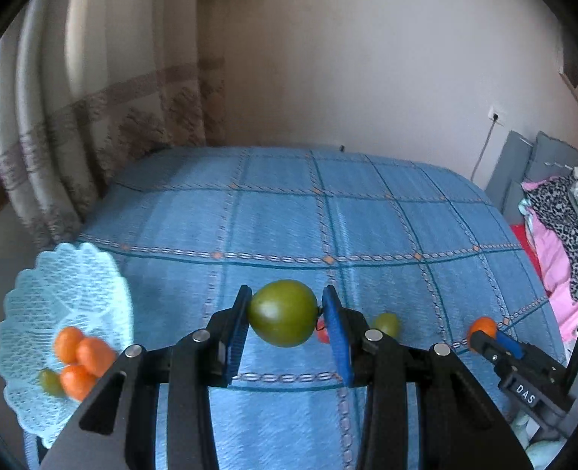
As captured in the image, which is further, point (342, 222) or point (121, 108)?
point (121, 108)

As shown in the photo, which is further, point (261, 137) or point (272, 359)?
point (261, 137)

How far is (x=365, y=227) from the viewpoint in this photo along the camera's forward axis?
1.000 ft

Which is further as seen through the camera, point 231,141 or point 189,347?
point 231,141

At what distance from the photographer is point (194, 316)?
0.653 ft

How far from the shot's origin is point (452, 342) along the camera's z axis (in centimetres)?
19.1

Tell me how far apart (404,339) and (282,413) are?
13.9 cm

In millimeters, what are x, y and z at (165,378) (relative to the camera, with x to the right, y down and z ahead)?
(-42, 49, 60)

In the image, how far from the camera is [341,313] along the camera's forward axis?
0.295 feet

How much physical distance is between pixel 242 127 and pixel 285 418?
109.3 centimetres

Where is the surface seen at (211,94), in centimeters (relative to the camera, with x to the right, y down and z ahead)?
(-33.0, -60.5, 82.5)

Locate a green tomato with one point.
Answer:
[282, 313]

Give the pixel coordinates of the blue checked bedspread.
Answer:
(281, 221)

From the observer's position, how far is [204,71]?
728mm

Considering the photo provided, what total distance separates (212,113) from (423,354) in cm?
107.9

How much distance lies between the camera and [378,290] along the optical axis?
9.44 inches

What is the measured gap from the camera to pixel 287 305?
0.334 ft

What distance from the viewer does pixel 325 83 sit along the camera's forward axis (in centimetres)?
85.4
